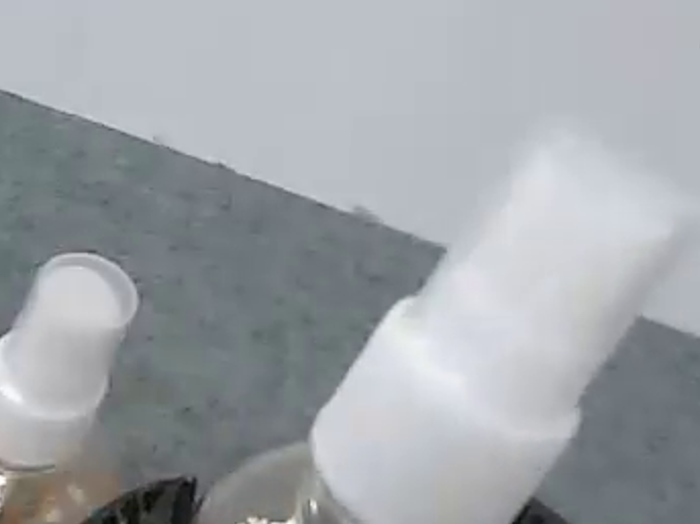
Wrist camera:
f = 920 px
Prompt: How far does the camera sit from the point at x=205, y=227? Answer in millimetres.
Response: Around 482 millimetres.

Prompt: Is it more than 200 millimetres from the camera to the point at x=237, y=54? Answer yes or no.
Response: Yes.

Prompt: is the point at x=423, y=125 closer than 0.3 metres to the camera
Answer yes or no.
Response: No.

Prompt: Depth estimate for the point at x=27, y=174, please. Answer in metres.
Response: Around 0.478 metres.

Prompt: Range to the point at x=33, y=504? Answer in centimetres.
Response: Around 22.7 centimetres.

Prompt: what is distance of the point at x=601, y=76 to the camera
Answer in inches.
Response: Around 18.1 inches.

